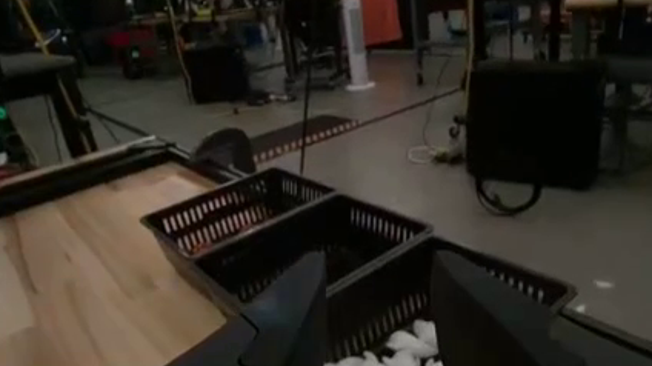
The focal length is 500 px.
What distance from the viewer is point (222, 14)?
13.044ft

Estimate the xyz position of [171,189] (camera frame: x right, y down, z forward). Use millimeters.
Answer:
(-200, 9, 651)

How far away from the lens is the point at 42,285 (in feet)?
1.539

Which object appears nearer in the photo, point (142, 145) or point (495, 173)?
point (142, 145)

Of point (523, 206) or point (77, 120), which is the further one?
point (523, 206)

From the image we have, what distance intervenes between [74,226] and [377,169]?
7.159 feet

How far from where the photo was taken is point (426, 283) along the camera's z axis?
363 mm

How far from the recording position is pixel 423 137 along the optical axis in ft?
9.988

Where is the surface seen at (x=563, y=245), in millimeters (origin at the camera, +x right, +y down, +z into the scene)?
(878, 230, 1831)

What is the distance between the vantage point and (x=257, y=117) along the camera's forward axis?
12.467 ft

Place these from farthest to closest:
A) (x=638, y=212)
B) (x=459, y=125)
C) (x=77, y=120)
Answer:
(x=459, y=125), (x=638, y=212), (x=77, y=120)

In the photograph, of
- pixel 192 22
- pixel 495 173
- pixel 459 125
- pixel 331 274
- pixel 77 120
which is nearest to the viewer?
pixel 331 274

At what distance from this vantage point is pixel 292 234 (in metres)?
0.427

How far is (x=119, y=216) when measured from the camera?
1.962 feet

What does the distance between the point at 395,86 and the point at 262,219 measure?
3.802m

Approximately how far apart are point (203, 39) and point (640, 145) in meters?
3.340

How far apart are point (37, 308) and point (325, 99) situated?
3.770 meters

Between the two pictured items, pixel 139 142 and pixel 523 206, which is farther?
pixel 523 206

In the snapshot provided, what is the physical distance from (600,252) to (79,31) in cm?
462.8

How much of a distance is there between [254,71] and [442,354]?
4606mm

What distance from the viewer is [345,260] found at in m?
0.439

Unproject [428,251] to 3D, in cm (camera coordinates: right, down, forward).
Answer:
(7.4, 5.0, 36.1)

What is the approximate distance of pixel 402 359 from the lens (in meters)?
0.305
